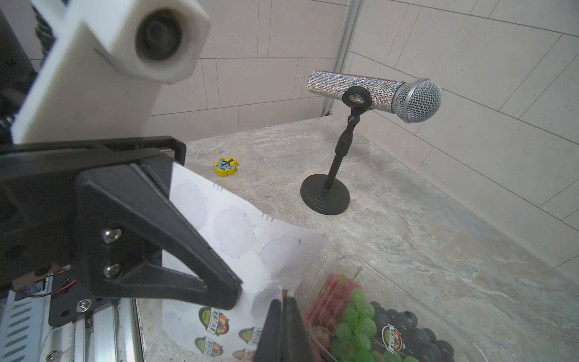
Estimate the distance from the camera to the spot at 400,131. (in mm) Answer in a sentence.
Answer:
That's 616 mm.
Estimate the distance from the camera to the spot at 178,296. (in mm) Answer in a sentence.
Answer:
That's 99 mm.
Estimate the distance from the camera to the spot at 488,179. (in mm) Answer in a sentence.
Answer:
That's 478 mm.
